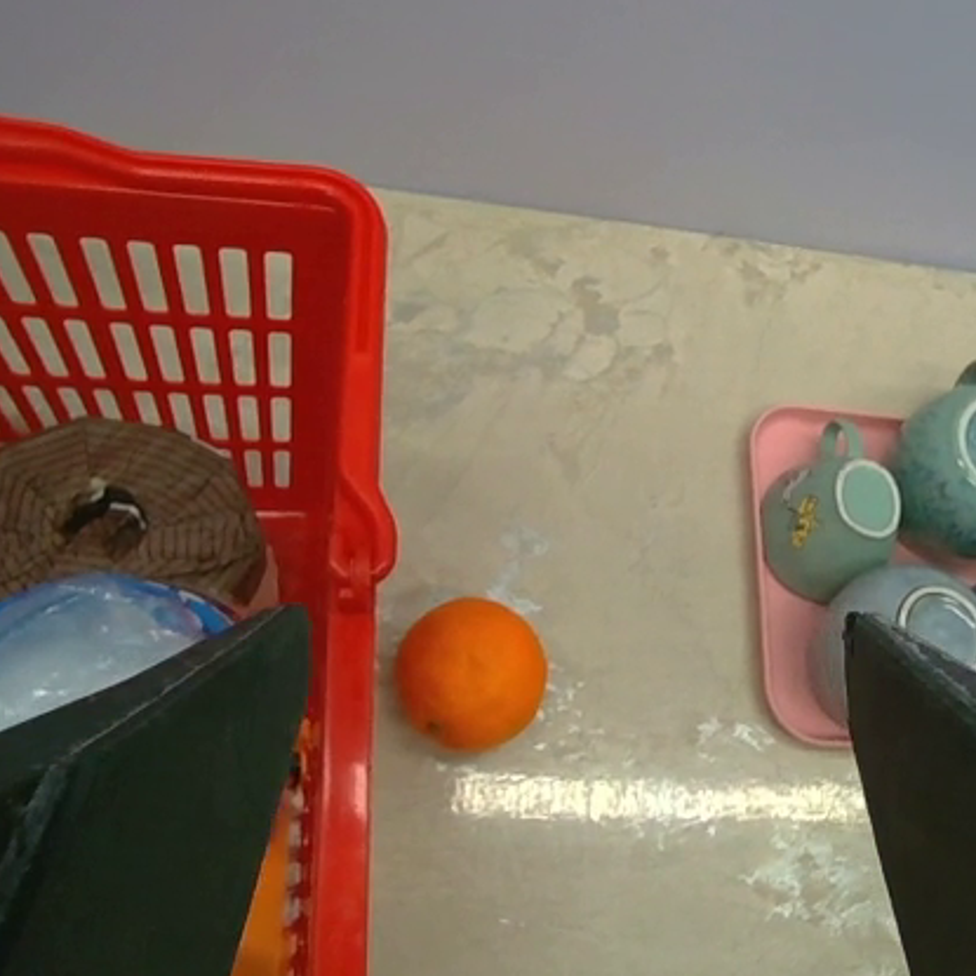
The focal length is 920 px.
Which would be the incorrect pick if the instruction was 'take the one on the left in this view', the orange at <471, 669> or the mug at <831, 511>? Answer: the mug
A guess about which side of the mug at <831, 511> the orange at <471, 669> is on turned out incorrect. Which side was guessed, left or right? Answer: right
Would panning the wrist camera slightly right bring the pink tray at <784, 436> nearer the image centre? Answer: yes
